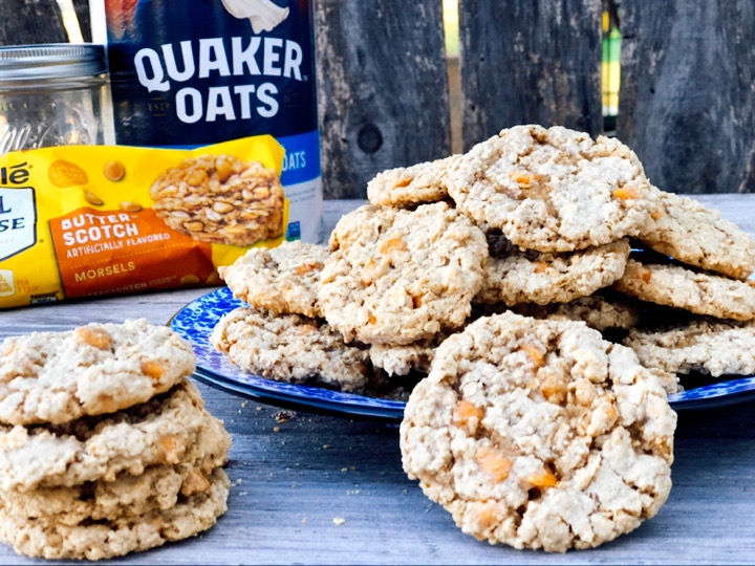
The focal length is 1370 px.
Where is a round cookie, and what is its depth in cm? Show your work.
Location: (539, 434)
Edges: (407, 403), (669, 465)
Size in the image = √((669 − 407)² + (465 − 403)²) = 269 px
Real size ≈ 8.2 cm
Depth = focal length × real size ÷ size in the image = 1370 × 8.2 ÷ 269 = 41.8 cm
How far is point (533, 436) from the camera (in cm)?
41.4
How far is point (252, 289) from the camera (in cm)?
50.3
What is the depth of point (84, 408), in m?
0.405
